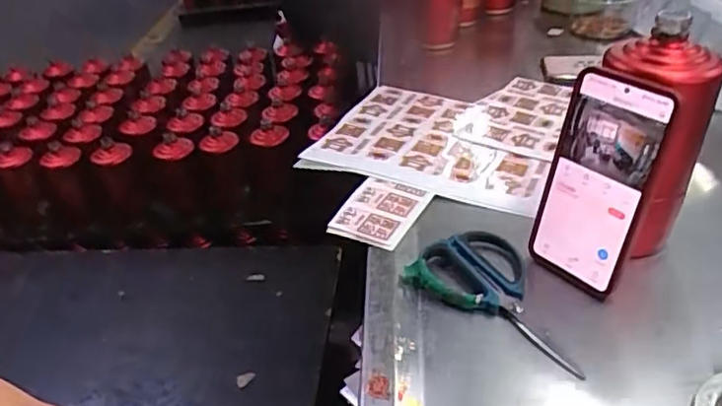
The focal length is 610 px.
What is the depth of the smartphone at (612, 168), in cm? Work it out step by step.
Opposite edges: (630, 77), (562, 279)
Real span across the view ≈ 16.6 cm
Span in pixels = √((630 - 562)² + (279 - 77)²) = 213 px
Depth = focal length · real span / span in pixels = 610 · 16.6 / 213 = 47.5 cm
